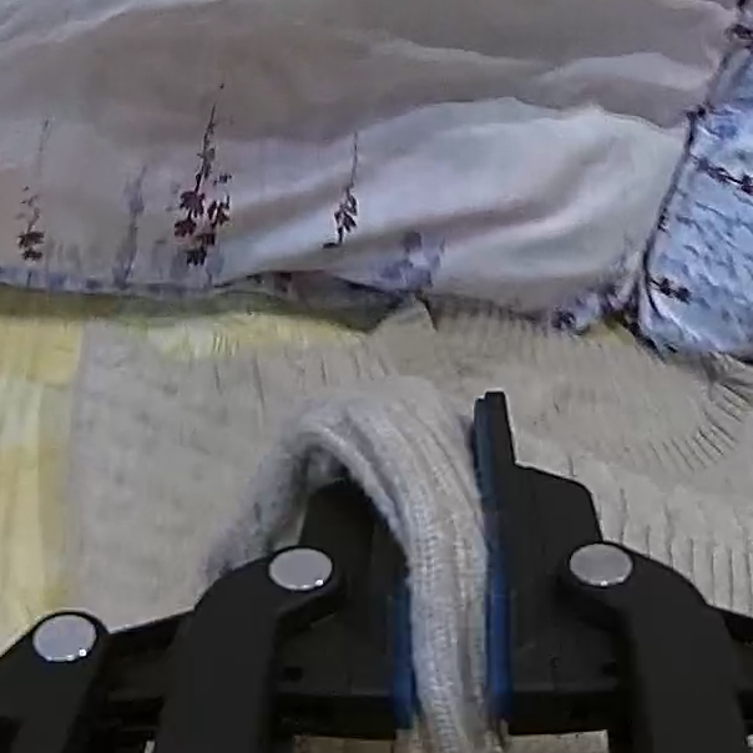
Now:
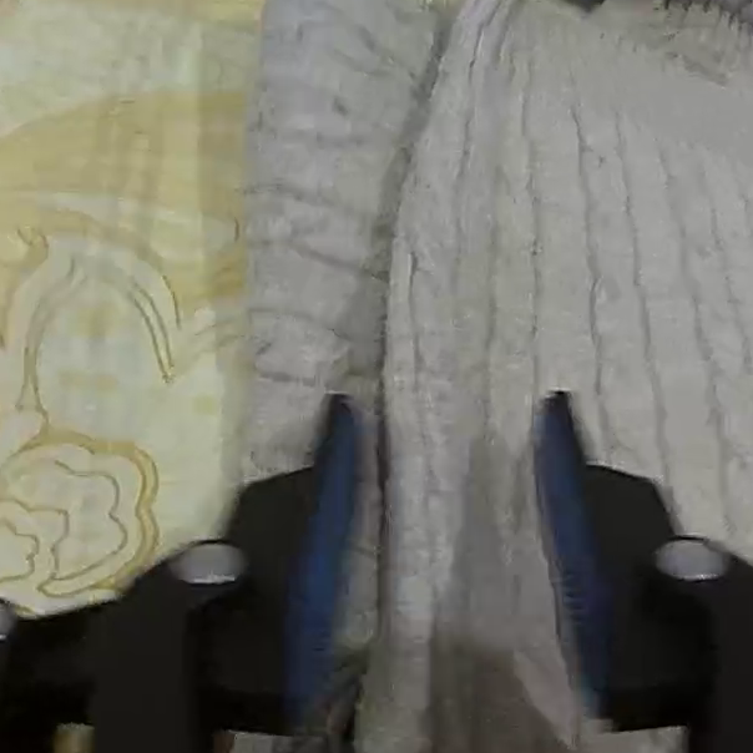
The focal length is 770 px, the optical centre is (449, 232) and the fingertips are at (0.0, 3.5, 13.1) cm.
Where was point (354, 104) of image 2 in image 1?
[131, 471]
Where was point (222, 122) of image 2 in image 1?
[57, 473]
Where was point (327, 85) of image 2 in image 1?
[110, 461]
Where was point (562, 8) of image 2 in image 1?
[344, 335]
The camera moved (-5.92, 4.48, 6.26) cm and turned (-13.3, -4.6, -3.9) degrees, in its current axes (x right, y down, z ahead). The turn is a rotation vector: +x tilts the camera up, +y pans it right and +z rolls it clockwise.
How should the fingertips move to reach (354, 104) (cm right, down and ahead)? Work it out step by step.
Same point in image 1: (131, 471)
Lens distortion: too large to triangulate
Estimated depth ≈ 15.9 cm
Right of the camera = (x − centre x) × depth ÷ focal length = (354 − 449) × 15.9 ÷ 770 = -2.0 cm
Down from the camera = (y − centre y) × depth ÷ focal length = (104 − 232) × 15.9 ÷ 770 = -2.6 cm
Offset = (right, down, depth) − fingertips = (-2.0, -2.6, 15.9) − (0.0, 3.5, 13.1) = (-2.0, -6.1, 2.8) cm
Would closing now pinch that exact spot? no
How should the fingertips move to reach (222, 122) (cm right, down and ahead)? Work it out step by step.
Same point in image 1: (57, 473)
Lens distortion: too large to triangulate
Estimated depth ≈ 18.1 cm
Right of the camera ≈ -5.5 cm
Down from the camera ≈ -2.7 cm
Offset = (right, down, depth) − fingertips = (-5.5, -2.7, 18.1) − (0.0, 3.5, 13.1) = (-5.5, -6.2, 5.0) cm
Would closing now pinch that exact spot? no
